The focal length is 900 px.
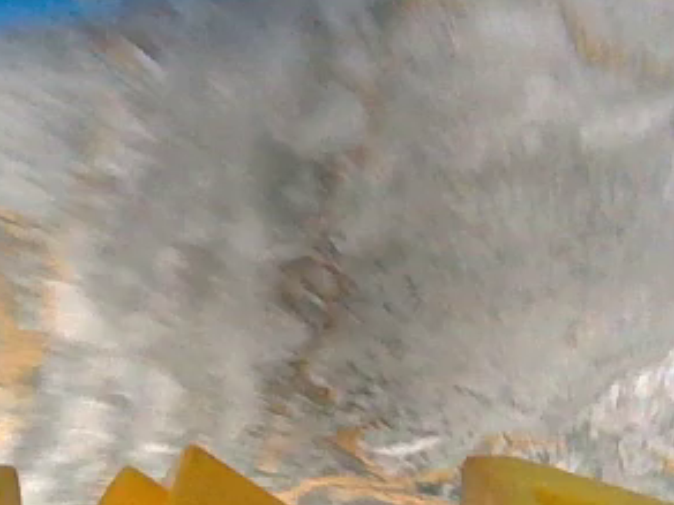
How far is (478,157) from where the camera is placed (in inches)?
5.33

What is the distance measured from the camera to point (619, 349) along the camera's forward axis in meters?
0.140

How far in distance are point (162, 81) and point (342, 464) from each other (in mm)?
64

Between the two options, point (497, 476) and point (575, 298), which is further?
point (575, 298)

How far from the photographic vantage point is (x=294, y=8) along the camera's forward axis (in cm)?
13.2

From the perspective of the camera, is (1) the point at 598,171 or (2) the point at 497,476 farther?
(1) the point at 598,171

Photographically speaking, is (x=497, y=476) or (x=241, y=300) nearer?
(x=497, y=476)

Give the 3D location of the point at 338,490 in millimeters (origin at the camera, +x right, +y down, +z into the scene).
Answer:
(0, 36, 143)

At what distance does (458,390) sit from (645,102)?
1.98 inches

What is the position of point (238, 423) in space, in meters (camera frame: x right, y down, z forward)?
(-0.015, 0.026, 0.141)

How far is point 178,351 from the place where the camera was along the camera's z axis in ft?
0.456

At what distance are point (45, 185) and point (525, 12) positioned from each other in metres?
0.076

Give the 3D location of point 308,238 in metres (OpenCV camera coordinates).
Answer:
(-0.005, -0.002, 0.137)

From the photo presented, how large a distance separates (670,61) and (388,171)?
0.142 ft

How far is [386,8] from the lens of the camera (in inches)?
5.20

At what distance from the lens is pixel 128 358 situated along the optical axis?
139mm

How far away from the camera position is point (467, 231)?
0.137m

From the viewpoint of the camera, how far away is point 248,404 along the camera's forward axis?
0.461ft

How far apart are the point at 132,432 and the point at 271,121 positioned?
5.3 cm

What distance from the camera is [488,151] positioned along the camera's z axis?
0.135 metres

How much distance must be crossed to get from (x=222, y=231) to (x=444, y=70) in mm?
41
